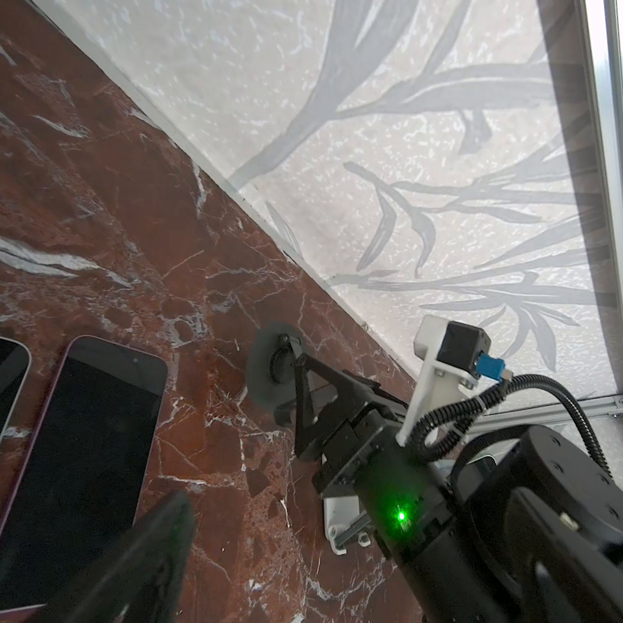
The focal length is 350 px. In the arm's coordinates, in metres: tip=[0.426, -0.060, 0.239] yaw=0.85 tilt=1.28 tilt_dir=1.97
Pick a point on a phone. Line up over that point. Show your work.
Phone: at (73, 502)
Going straight down, the gripper lands at: (25, 536)
Error right in the picture: about 0.017 m
Error up in the picture: about 0.017 m
Picture right, in the arm's axes = (cos(yaw), sin(yaw)) = (cos(0.85), sin(0.85)) = (0.660, 0.751)
Picture up, in the arm's axes = (-sin(yaw), cos(yaw)) = (-0.751, 0.660)
Move = error right * picture right + error up * picture up = 0.017 * (0.660, 0.751) + 0.017 * (-0.751, 0.660) = (-0.002, 0.024) m
New position = tip + move = (0.426, -0.060) + (-0.002, 0.024) = (0.424, -0.036) m
Distance to move = sqrt((-0.002)^2 + 0.024^2) = 0.024 m
Lined up already (within 0.02 m)? 0.024 >= 0.02, so no
